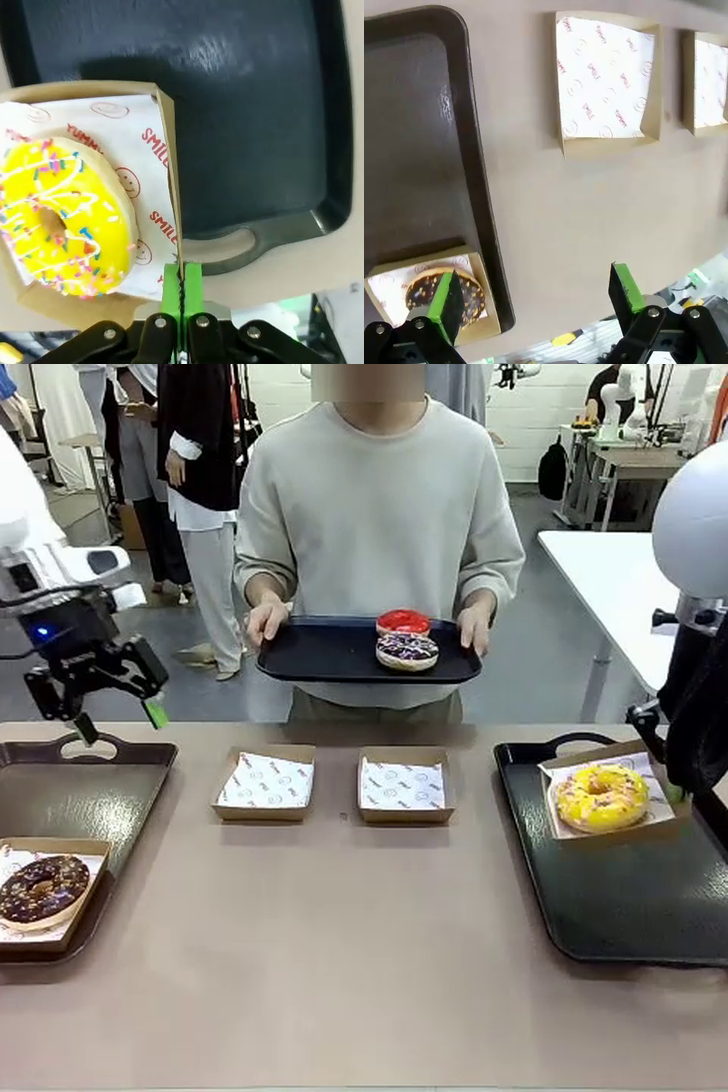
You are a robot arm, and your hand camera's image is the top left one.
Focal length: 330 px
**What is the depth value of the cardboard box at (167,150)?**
It's roughly 0.140m from the lens.

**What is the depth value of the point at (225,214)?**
It's roughly 0.325m from the lens.

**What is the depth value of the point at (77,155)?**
It's roughly 0.138m from the lens.

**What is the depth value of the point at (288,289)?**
It's roughly 0.375m from the lens.

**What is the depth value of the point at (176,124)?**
It's roughly 0.288m from the lens.

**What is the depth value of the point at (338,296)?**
It's roughly 1.569m from the lens.

